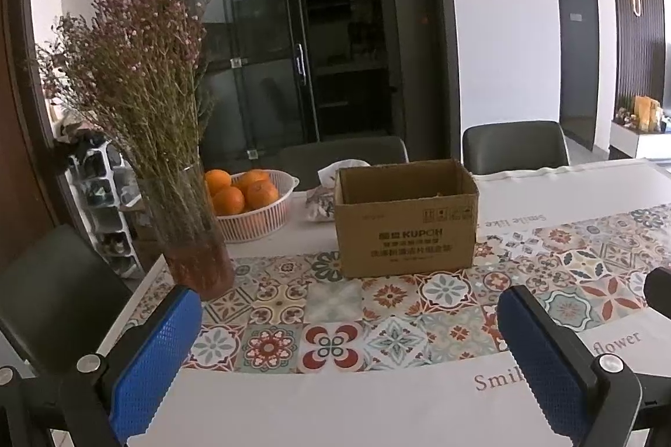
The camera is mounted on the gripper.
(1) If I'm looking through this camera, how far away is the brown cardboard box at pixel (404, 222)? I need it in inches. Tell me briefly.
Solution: I'd say 22.2 inches.
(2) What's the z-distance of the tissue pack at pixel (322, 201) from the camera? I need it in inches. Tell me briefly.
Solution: About 31.8 inches from the camera.
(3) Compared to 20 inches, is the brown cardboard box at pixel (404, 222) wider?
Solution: no
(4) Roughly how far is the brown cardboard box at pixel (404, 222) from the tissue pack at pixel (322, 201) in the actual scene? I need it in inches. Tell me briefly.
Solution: Around 11.2 inches.
